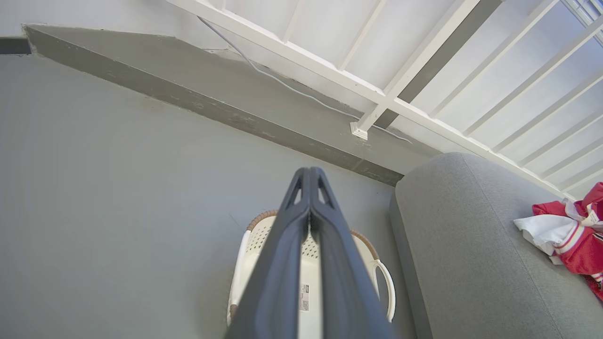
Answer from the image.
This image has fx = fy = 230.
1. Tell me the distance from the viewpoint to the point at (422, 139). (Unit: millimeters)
Around 1111 mm.
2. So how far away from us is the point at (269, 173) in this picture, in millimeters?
Around 670 mm.
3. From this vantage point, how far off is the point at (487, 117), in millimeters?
Around 819 mm.
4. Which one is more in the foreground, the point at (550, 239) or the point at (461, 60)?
The point at (550, 239).
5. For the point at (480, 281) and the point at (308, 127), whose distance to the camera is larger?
The point at (308, 127).
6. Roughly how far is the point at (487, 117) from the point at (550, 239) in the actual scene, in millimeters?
Around 593 mm.
